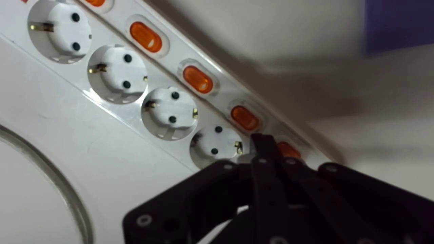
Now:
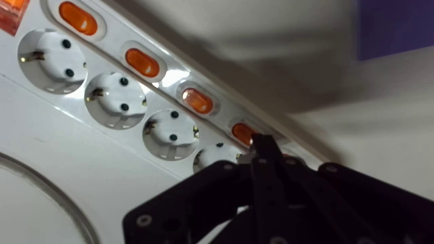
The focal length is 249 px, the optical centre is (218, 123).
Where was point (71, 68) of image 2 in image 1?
[78, 42]
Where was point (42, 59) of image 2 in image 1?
[52, 31]
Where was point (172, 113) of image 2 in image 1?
[172, 94]
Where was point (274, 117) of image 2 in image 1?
[275, 108]
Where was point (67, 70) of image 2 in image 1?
[74, 44]
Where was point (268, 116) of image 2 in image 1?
[269, 106]
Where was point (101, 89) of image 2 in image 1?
[105, 65]
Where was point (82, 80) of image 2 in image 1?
[87, 52]
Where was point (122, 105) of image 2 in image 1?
[125, 83]
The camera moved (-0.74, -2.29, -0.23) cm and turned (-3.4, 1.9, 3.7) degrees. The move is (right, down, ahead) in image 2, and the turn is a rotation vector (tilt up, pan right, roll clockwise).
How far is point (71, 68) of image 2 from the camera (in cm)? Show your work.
In image 1: (78, 42)
Lens distortion: small
Without the rotation = (78, 42) rotated by (3.4, -1.9, -3.7) degrees = (58, 33)
Shift in y = 33 - 68 = -35 px
Pixels from centre = 33 - 123 = -90 px
Depth = (focal length * move down - pixels from centre * move ahead) / shift = (249 * (-2.29) - (-90) * (-0.23)) / (-35) = (-570.21 - 20.7) / (-35) = -590.91 / (-35) = 16.9 cm
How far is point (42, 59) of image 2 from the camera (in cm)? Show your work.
In image 1: (52, 31)
Lens distortion: small
Without the rotation = (52, 31) rotated by (3.4, -1.9, -3.7) degrees = (29, 23)
Shift in y = 23 - 59 = -36 px
Pixels from centre = 23 - 123 = -100 px
Depth = (focal length * move down - pixels from centre * move ahead) / shift = (249 * (-2.29) - (-100) * (-0.23)) / (-36) = (-570.21 - 23) / (-36) = -593.21 / (-36) = 16.5 cm
